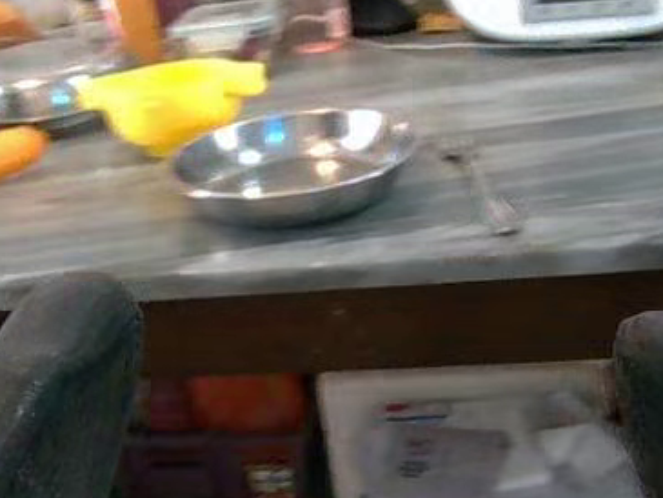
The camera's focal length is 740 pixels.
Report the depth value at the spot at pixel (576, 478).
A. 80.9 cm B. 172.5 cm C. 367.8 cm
A.
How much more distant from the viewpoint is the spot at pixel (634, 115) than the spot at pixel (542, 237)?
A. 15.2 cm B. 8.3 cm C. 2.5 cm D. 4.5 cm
A.
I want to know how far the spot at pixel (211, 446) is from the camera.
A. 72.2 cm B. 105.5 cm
B.
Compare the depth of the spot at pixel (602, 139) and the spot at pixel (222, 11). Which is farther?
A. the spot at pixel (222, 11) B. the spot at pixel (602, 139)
A.
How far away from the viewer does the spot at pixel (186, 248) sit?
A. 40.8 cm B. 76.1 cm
A.
